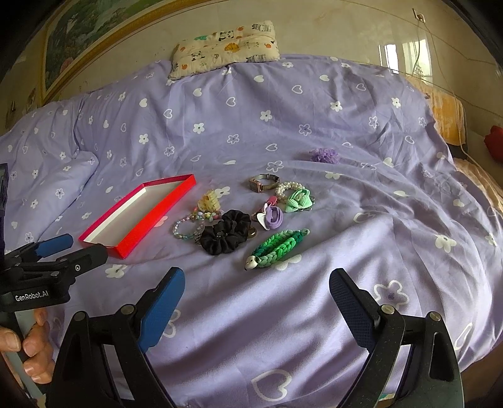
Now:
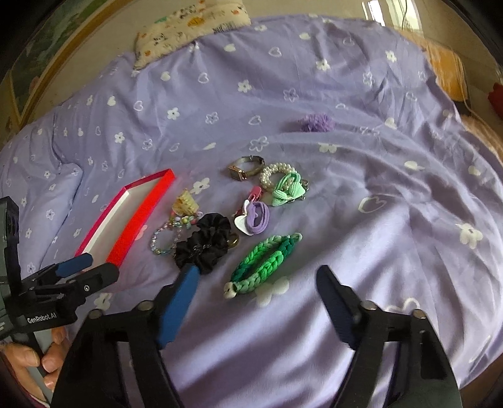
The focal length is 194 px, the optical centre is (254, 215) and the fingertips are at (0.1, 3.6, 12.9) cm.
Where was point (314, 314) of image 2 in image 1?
[320, 280]
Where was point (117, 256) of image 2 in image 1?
[134, 238]
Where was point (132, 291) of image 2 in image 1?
[151, 263]
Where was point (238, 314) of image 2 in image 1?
[258, 278]
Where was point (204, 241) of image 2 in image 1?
[226, 230]
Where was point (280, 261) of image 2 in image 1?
[293, 245]
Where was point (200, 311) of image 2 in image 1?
[224, 277]
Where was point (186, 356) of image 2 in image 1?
[207, 312]
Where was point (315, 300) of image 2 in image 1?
[320, 271]
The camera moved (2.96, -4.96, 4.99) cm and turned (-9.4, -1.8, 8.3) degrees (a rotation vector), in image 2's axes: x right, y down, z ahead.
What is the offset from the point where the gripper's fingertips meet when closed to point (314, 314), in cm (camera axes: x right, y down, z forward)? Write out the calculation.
Match in image 1: (320, 280)
Lens distortion: too large to triangulate
Depth ≈ 12.4 cm
Right of the camera ≈ 4.4 cm
Down from the camera ≈ 7.3 cm
Offset = (right, down, depth) − fingertips = (4.4, 7.3, 12.4) − (0.1, 3.6, 12.9) = (4.3, 3.7, -0.5) cm
Between the fingers? no
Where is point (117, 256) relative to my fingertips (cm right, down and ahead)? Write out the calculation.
Match in image 1: (134, 238)
Lens distortion: too large to triangulate
Depth ≈ 24.0 cm
Right of the camera ≈ -21.5 cm
Down from the camera ≈ 6.4 cm
Offset = (right, down, depth) − fingertips = (-21.5, 6.4, 24.0) − (0.1, 3.6, 12.9) = (-21.6, 2.8, 11.1) cm
Between the fingers? no
